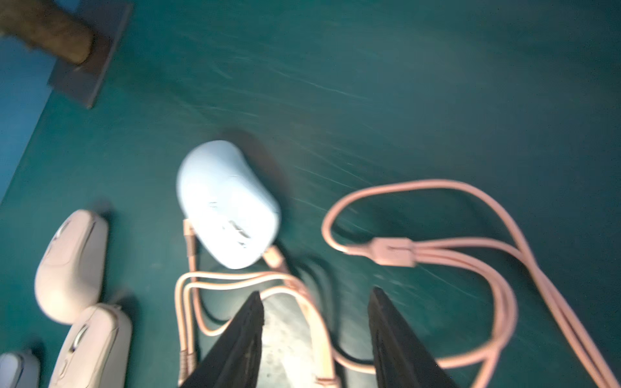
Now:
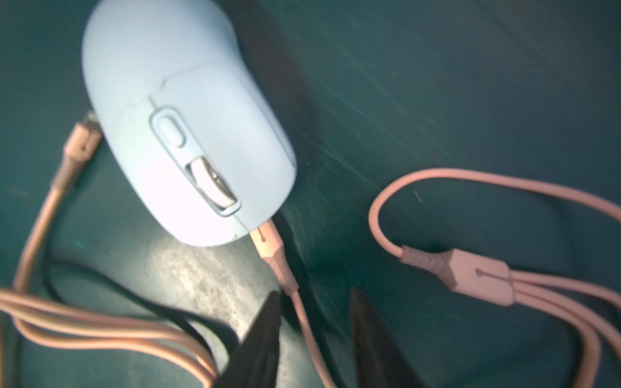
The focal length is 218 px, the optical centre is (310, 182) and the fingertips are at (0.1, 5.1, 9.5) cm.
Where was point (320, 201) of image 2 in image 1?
[300, 229]
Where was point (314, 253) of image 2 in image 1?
[302, 260]
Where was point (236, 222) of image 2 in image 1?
[252, 250]
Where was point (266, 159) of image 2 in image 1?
[261, 214]
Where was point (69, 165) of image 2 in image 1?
[190, 240]
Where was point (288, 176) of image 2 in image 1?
[273, 219]
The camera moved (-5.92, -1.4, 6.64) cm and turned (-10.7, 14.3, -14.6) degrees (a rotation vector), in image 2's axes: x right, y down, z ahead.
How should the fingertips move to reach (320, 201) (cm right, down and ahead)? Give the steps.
Match in image 1: (300, 229)
Lens distortion: small
Corrected for the turn = (300, 229) rotated by (10.7, -14.3, 14.6) degrees = (238, 178)
Disparity in x = 238 − 320 = -82 px
Pixels from centre = 238 − 310 = -72 px
Depth = (focal length × move right − pixels from centre × move ahead) / disparity = (218 × (-5.92) − (-72) × 6.64) / (-82) = (-1290.56 − (-478.08)) / (-82) = -812.48 / (-82) = 9.9 cm
Right of the camera = (x − centre x) × depth / focal length = (320 − 310) × 9.9 / 218 = 0.5 cm
Down from the camera = (y − centre y) × depth / focal length = (201 − 182) × 9.9 / 218 = 0.9 cm
From the fingertips = (right, down, depth) − fingertips = (0.5, 0.9, 9.9) − (0.1, 5.1, 9.5) = (0.4, -4.2, 0.4) cm
Is that point where the fingertips would close? no
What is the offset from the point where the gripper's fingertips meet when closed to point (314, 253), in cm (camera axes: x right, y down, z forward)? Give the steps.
Match in image 1: (302, 260)
Lens distortion: small
Corrected for the turn = (302, 260) rotated by (10.7, -14.3, 14.6) degrees = (233, 208)
Disparity in x = 233 − 314 = -81 px
Pixels from centre = 233 − 310 = -77 px
Depth = (focal length × move right − pixels from centre × move ahead) / disparity = (218 × (-5.92) − (-77) × 6.64) / (-81) = (-1290.56 − (-511.28)) / (-81) = -779.28 / (-81) = 9.6 cm
Right of the camera = (x − centre x) × depth / focal length = (314 − 310) × 9.6 / 218 = 0.2 cm
Down from the camera = (y − centre y) × depth / focal length = (253 − 182) × 9.6 / 218 = 3.1 cm
From the fingertips = (right, down, depth) − fingertips = (0.2, 3.1, 9.6) − (0.1, 5.1, 9.5) = (0.1, -2.0, 0.1) cm
Is that point where the fingertips would close? no
